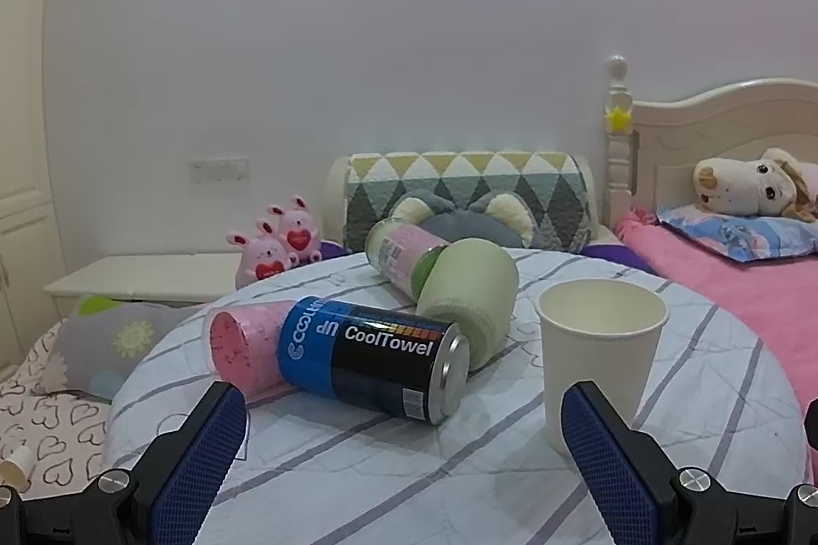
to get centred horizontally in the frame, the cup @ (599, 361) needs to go left.
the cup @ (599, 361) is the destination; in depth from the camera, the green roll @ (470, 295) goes closer
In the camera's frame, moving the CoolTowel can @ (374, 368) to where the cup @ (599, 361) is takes 0.107 metres to the right, 0.015 metres up and 0.062 metres back.
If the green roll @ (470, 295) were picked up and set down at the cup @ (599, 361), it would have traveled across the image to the right.
